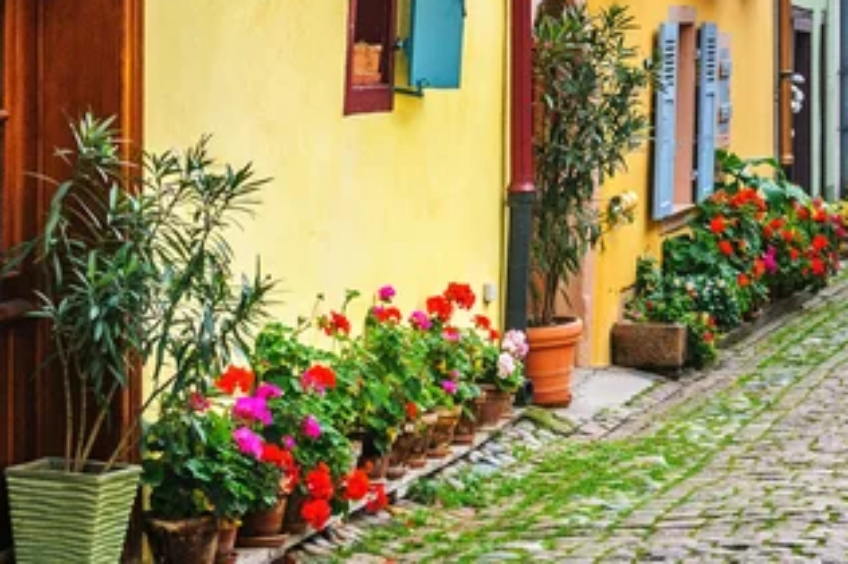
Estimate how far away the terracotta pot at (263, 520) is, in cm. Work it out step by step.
Endpoints: (279, 496), (279, 546)
Physical size ≈ 16.0 cm
Size in pixels = 546 - 496 = 50 px
Focal length ≈ 2320 px
Depth = focal length × physical size / size in pixels = 2320 × 16.0 / 50 = 742.4 cm
